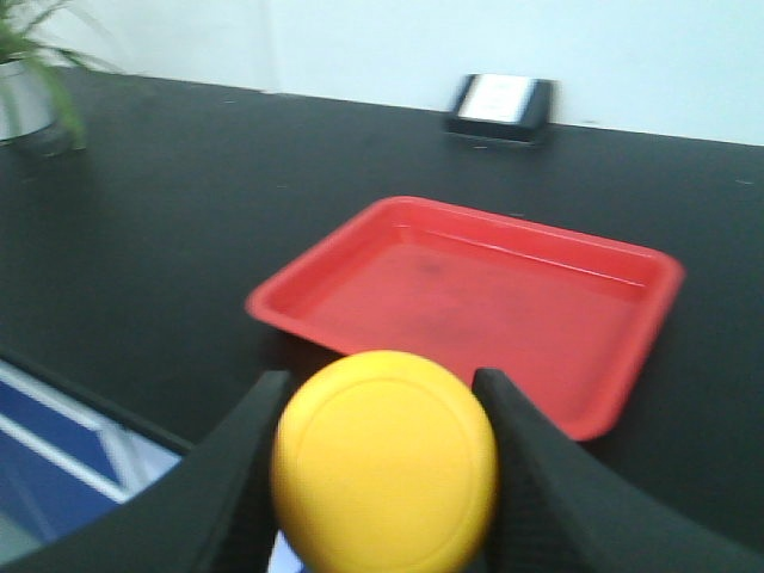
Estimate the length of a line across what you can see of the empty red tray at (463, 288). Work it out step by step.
Real size ≈ 33.2 cm
Opposite edges: (326, 238), (646, 356)
Size in the image = sqrt((646 - 326)^2 + (356 - 238)^2) = 341 px
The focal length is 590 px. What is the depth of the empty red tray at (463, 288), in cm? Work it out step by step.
Depth = focal length * real size / size in the image = 590 * 33.2 / 341 = 57.4 cm
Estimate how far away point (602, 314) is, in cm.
53.6
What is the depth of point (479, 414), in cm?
9.7
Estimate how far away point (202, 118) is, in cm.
112.6
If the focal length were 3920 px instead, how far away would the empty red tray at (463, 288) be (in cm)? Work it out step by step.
Depth = focal length * real size / size in the image = 3920 * 33.2 / 341 = 381.7 cm
